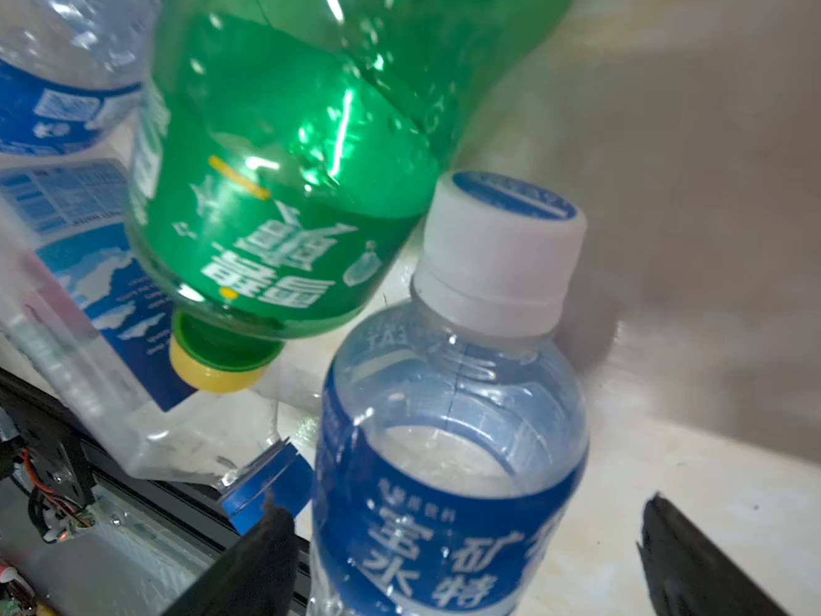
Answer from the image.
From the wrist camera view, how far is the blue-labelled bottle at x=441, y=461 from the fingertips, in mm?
The fingertips are 28 mm from the blue-labelled bottle at x=441, y=461.
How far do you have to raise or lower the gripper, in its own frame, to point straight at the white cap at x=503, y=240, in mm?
For the arm to point straight at the white cap at x=503, y=240, its up/down shift in the gripper's frame is 61 mm up.
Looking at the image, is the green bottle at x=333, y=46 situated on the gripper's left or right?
Should be left.
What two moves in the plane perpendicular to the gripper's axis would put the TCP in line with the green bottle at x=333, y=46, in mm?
The sideways and vertical offset from the gripper's axis to the green bottle at x=333, y=46 is 20 mm to the left and 89 mm up.
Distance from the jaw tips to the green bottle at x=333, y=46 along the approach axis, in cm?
I'd say 1.3 cm.
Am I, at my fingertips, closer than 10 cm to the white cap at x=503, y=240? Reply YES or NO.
YES.
